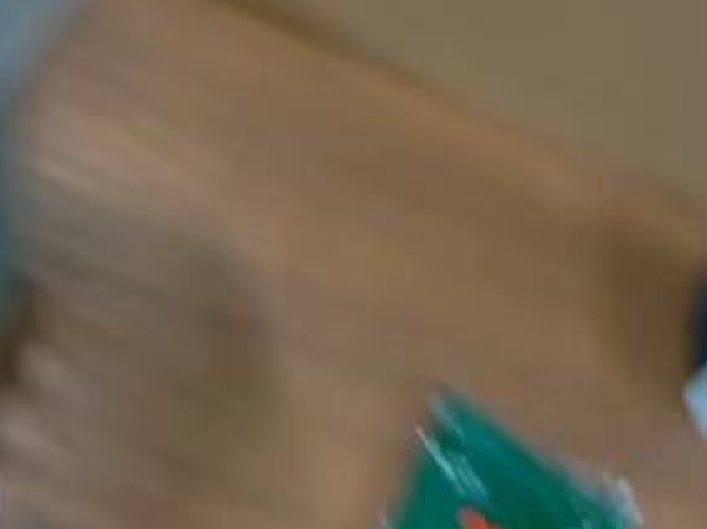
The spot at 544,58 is 8.2 cm above the tabletop.
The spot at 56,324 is 0.0 cm above the tabletop.
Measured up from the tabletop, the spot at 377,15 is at 5.4 cm.
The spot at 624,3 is 15.5 cm above the tabletop.
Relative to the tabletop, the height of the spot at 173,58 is 0.0 cm.
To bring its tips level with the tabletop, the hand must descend 37.5 cm.
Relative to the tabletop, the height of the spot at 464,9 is 9.4 cm.
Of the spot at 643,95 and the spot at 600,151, the spot at 643,95 is higher.
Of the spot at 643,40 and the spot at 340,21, the spot at 643,40 is higher.
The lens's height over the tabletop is 46.9 cm.
